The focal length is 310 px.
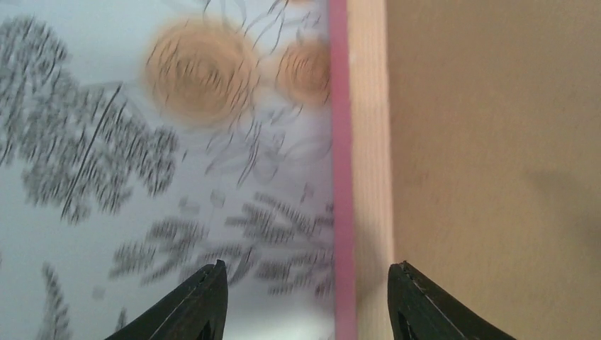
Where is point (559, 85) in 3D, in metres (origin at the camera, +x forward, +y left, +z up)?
(0.140, -0.119, 0.039)

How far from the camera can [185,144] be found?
110mm

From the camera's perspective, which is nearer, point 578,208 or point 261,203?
point 261,203

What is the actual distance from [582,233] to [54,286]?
21.1cm

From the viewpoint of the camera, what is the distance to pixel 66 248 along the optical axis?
0.10 m

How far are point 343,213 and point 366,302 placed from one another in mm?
32

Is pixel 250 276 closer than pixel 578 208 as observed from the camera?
Yes

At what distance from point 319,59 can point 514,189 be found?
0.10 meters

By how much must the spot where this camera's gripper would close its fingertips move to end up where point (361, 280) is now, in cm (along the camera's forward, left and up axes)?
(1.2, -1.9, -0.4)

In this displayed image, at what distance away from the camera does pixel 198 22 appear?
0.12 meters

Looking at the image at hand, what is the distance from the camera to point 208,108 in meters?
0.11

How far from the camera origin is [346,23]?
0.371 ft

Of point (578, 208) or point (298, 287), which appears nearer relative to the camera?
point (298, 287)

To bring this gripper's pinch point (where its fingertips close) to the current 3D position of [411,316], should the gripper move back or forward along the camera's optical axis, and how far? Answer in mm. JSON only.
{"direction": "back", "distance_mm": 20}

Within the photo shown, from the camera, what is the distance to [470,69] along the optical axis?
0.422 ft

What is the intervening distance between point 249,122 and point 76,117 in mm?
58

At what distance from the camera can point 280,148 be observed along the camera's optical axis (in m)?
0.12

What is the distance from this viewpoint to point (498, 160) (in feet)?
0.42

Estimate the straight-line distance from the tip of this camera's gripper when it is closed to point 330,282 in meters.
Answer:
0.03

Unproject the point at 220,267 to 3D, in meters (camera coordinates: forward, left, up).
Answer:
(0.089, 0.024, -0.029)

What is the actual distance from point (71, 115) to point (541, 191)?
0.19 meters

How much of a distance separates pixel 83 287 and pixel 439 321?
0.352 feet

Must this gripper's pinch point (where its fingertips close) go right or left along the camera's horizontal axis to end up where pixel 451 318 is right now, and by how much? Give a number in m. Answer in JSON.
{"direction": "right", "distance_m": 0.027}

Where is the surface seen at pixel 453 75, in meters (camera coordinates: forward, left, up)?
(0.126, -0.063, 0.039)

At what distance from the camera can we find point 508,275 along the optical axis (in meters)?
0.13
